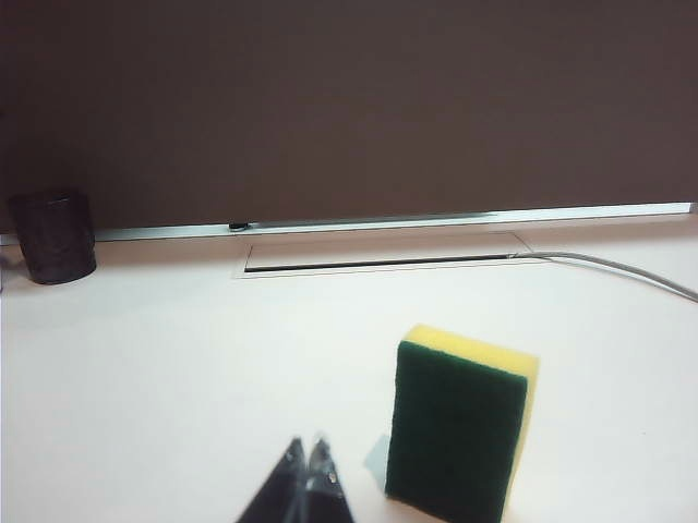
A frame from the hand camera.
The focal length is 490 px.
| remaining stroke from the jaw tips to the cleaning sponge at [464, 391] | 5.3 inches. |
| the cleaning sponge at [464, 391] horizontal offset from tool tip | Right: 2.5 inches. |
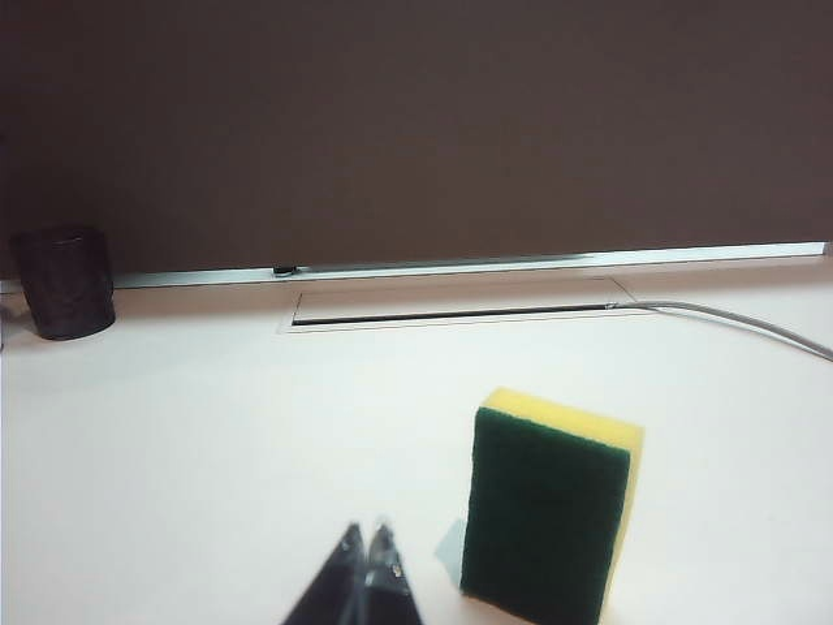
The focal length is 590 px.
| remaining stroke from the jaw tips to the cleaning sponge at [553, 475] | 5.2 inches. |
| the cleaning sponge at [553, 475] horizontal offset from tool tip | Right: 2.5 inches. |
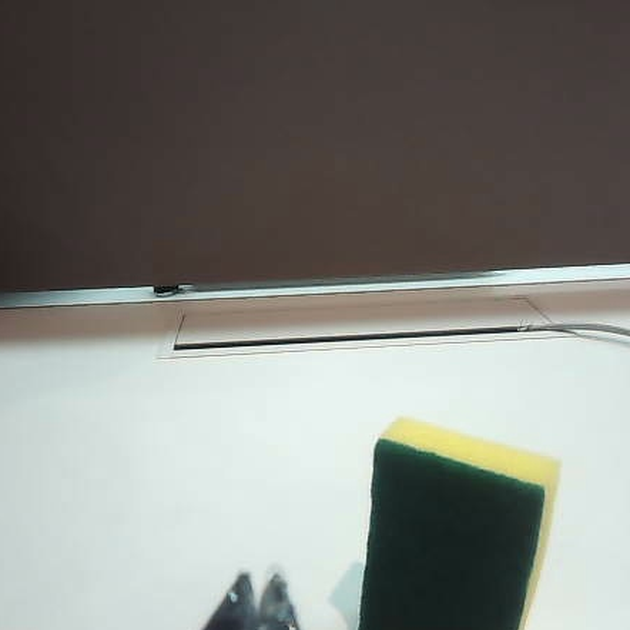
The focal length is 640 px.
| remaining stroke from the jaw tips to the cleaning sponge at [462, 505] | 5.3 inches. |
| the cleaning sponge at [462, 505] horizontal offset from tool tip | Right: 2.5 inches. |
